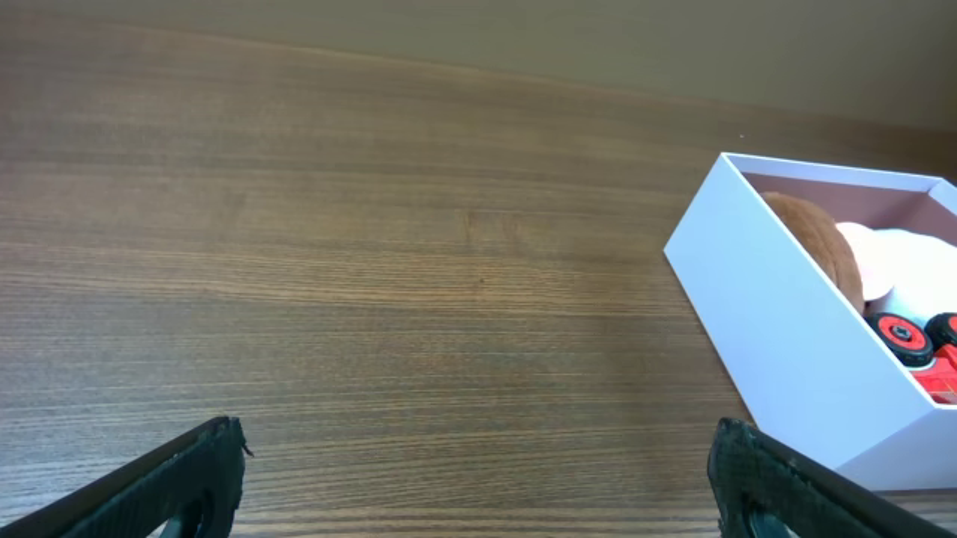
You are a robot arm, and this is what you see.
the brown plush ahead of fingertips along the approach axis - 20.5 cm
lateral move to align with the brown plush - 19.5 cm to the right
